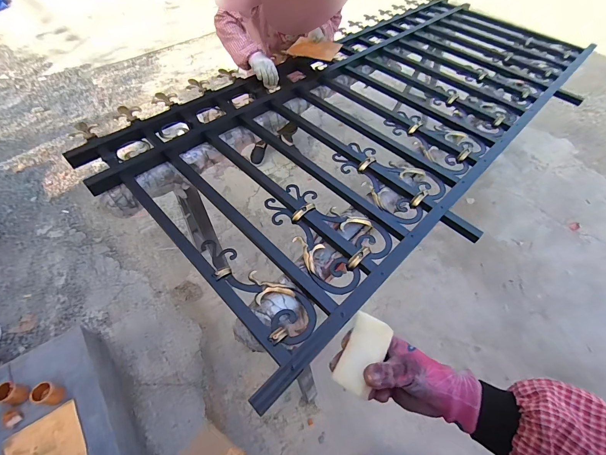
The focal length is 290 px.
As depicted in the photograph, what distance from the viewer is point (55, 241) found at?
4.583 feet

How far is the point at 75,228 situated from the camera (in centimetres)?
145.6

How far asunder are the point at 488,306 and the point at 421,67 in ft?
3.798

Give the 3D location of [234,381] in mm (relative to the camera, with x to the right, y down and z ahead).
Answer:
(-267, 598, 1160)

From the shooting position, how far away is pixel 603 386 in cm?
123.9

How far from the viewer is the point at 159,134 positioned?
34.57 inches

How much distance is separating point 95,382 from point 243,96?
42.29 inches

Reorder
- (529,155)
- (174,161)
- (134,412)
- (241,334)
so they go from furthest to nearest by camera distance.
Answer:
(529,155)
(134,412)
(174,161)
(241,334)

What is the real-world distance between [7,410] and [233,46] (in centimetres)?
133.8

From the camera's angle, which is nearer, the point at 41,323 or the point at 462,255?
the point at 41,323

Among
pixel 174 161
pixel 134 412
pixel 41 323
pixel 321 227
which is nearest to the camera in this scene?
pixel 321 227

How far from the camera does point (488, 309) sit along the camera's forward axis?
1.374 metres

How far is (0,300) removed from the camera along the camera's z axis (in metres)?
1.231

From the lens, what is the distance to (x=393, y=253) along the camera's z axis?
0.679m

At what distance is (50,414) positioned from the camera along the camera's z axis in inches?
34.67

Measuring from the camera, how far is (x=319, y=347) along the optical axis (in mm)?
553

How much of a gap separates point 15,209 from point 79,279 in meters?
0.595

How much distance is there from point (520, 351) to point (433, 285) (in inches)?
16.70

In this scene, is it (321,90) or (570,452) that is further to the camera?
(321,90)

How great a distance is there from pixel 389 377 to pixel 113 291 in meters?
1.361

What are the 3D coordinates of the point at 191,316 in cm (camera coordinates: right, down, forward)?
(-48.9, 38.6, 129.2)

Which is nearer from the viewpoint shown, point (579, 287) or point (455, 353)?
point (455, 353)

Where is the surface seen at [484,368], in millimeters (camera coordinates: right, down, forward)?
(753, 584, 1242)
